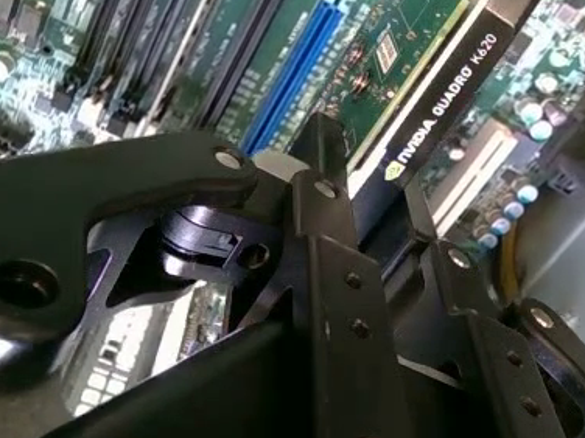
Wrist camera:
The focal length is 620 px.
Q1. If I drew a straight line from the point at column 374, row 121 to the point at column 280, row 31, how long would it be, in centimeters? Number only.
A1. 10.3

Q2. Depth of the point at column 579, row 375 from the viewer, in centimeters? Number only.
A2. 10.4

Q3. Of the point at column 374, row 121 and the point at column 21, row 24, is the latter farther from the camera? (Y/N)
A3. Y

